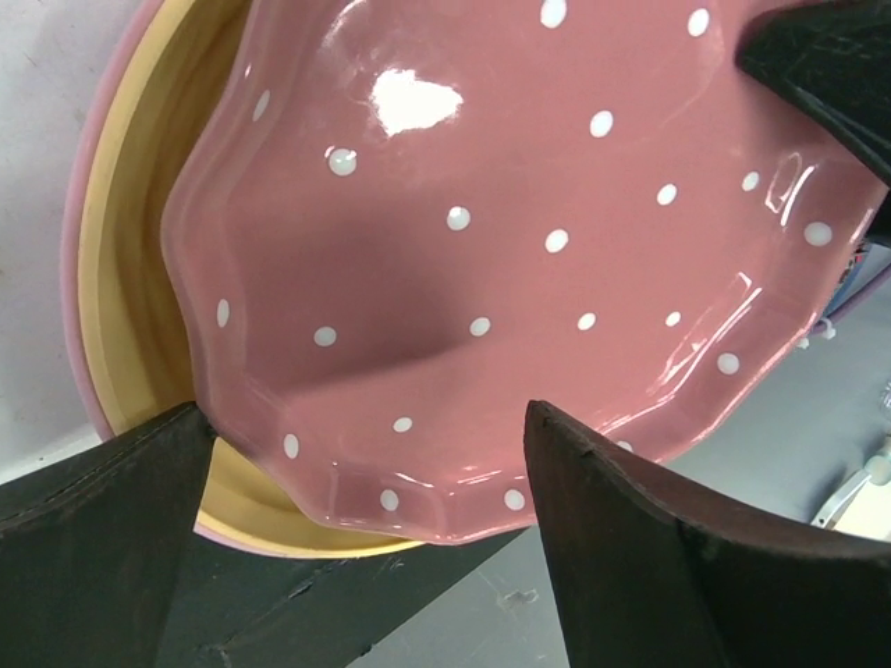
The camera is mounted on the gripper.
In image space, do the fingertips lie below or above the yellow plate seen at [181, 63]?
below
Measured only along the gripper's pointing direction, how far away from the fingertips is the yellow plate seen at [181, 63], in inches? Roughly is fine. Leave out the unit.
1
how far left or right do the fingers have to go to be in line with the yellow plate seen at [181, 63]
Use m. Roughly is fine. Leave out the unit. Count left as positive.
0.03
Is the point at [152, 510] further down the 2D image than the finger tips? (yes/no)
yes
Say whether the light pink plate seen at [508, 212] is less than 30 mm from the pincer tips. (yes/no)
no
